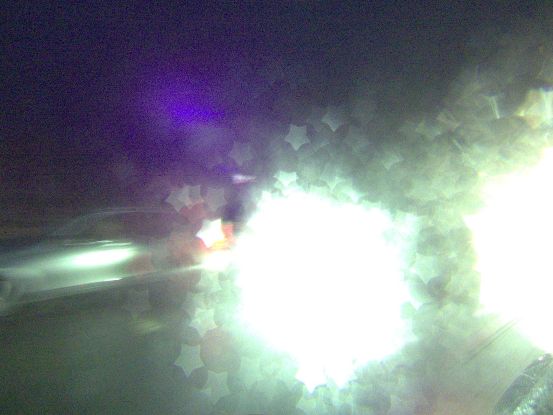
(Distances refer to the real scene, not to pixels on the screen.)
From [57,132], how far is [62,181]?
6414 mm

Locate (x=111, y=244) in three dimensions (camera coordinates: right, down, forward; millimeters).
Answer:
(-2549, 548, 5165)

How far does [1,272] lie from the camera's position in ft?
14.2

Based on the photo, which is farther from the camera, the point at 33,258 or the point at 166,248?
the point at 166,248

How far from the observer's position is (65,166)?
43.5 metres

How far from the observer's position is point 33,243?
4.71 metres

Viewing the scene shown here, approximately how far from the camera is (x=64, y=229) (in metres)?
4.85

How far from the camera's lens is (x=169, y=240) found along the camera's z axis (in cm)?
584

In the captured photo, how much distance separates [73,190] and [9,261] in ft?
146

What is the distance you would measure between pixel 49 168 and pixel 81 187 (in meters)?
4.33

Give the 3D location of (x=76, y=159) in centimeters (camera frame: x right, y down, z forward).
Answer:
(-2685, -614, 4442)

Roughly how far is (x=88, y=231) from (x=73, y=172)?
154 feet

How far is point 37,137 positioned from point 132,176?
2105cm

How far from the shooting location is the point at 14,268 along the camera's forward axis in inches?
170

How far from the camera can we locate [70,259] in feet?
15.6

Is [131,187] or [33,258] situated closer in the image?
[33,258]

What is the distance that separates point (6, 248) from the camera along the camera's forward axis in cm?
450

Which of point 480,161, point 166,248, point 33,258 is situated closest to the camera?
point 33,258

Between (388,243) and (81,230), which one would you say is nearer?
(388,243)

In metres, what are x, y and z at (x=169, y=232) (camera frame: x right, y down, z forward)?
(-1.87, 0.41, 5.87)

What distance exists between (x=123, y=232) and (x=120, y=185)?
2730 centimetres

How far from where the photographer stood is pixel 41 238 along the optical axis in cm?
479

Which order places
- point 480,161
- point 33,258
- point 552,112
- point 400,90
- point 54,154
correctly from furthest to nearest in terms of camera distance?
point 480,161 > point 54,154 > point 33,258 > point 552,112 > point 400,90
